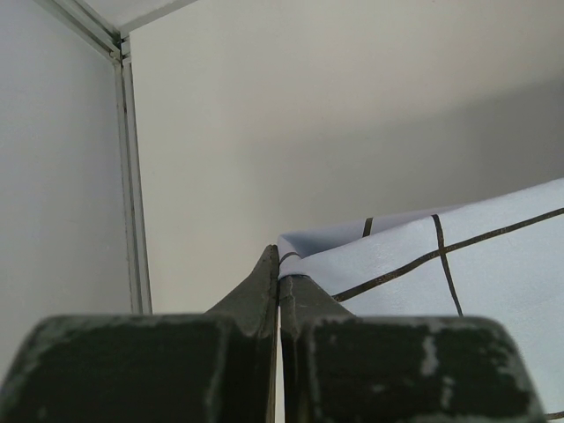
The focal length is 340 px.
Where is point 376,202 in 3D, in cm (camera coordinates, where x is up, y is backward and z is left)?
(1.0, -33.2, -8.9)

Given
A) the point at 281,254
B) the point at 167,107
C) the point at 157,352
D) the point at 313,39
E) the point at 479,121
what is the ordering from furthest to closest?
the point at 167,107 → the point at 313,39 → the point at 479,121 → the point at 281,254 → the point at 157,352

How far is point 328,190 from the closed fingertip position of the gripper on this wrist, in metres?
0.209

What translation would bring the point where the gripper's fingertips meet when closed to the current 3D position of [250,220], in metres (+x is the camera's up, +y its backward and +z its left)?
(0.009, -0.219, 0.034)

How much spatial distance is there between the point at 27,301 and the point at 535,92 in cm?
51.1

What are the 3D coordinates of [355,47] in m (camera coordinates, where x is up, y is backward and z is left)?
(0.180, -0.373, -0.078)

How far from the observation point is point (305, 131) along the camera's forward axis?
0.370 m

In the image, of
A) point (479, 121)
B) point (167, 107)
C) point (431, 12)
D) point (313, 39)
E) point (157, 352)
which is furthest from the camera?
point (167, 107)

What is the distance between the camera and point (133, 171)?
0.455m

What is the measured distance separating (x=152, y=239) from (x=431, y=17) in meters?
0.390

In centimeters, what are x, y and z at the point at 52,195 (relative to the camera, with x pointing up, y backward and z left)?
(1.9, -37.6, 25.7)

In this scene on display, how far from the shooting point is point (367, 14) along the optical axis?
37.7cm

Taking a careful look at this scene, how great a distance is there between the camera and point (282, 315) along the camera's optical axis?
78 millimetres

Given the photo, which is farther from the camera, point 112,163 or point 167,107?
point 112,163

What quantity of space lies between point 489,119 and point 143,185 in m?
0.384

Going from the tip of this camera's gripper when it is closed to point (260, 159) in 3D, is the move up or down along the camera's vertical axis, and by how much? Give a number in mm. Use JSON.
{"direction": "up", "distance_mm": 77}

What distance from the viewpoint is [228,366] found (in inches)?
1.43

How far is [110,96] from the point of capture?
0.506 meters

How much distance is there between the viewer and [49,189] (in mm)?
374

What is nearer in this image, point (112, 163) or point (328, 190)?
point (328, 190)

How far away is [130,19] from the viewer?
49.7cm

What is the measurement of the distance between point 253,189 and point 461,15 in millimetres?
277

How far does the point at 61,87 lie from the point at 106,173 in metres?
0.116

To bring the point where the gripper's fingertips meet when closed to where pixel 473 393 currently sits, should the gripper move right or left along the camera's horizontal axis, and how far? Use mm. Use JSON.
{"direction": "right", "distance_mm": 19}

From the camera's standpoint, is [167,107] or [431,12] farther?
[167,107]

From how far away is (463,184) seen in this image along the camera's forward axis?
31.1 centimetres

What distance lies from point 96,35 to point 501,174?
1.792ft
